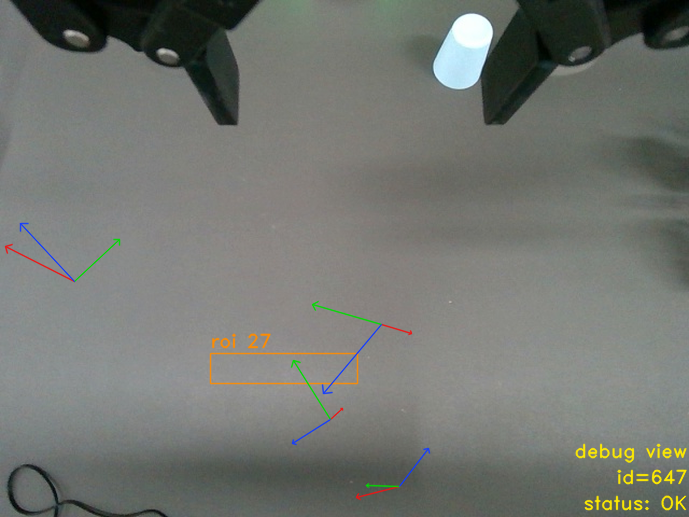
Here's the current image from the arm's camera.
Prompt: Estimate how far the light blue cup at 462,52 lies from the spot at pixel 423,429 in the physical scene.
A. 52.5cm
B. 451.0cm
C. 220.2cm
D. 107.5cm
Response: A. 52.5cm

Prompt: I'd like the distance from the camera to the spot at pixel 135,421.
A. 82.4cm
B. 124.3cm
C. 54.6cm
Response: C. 54.6cm

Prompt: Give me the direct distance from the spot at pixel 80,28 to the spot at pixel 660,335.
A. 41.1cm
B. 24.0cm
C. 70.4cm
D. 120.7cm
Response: C. 70.4cm

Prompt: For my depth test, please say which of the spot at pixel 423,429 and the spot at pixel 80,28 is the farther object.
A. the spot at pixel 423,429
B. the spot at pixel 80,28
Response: A. the spot at pixel 423,429

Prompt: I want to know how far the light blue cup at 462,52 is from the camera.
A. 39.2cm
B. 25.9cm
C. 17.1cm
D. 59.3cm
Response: D. 59.3cm

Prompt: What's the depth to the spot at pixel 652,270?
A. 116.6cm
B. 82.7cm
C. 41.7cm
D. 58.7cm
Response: D. 58.7cm

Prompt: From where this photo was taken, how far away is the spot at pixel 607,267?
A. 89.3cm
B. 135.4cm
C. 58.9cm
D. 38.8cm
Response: C. 58.9cm

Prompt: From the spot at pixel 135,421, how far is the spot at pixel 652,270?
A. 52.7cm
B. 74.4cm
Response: B. 74.4cm

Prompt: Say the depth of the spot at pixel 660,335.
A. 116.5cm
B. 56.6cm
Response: B. 56.6cm

